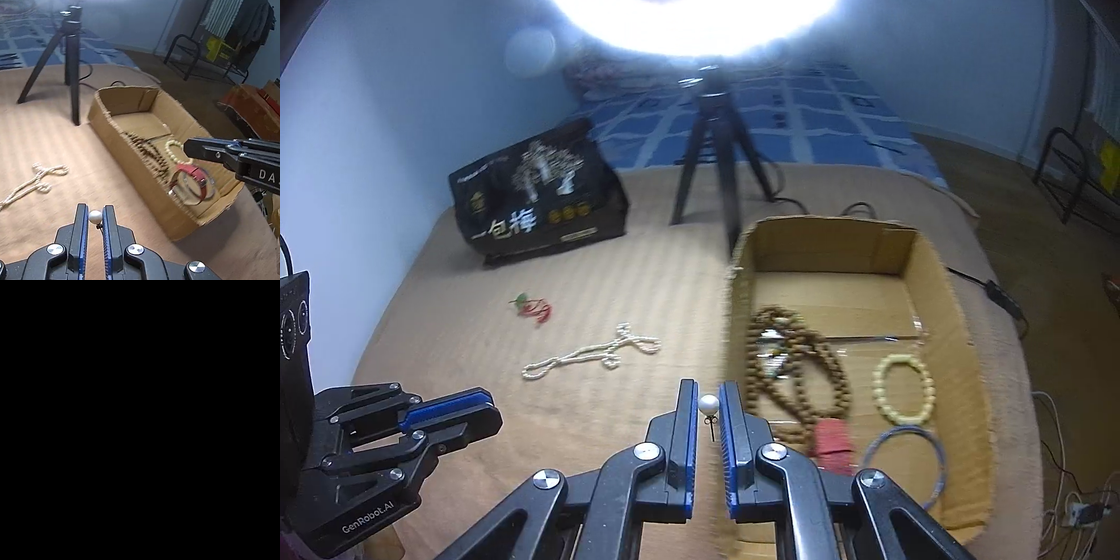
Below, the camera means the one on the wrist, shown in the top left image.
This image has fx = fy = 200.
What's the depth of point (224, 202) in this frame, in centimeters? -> About 28.8 centimeters
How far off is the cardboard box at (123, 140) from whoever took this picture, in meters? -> About 0.267 meters
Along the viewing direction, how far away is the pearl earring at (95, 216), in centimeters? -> About 10.5 centimeters
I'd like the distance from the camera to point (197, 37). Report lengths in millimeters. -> About 2146 millimeters
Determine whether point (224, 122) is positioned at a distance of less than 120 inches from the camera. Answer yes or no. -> Yes
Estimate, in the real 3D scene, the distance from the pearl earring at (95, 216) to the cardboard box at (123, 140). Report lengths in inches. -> About 6.6 inches
